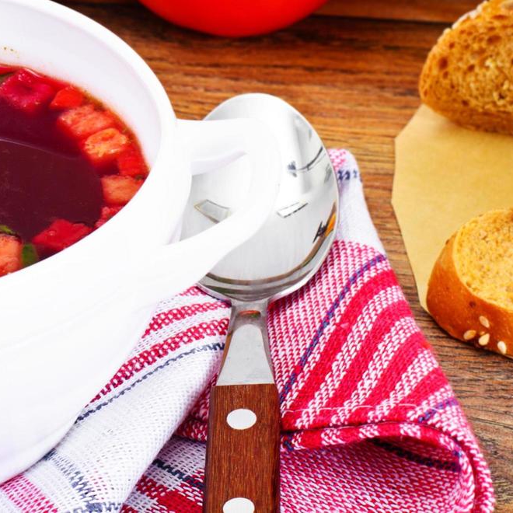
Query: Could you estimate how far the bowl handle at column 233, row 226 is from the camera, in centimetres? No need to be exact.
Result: 39
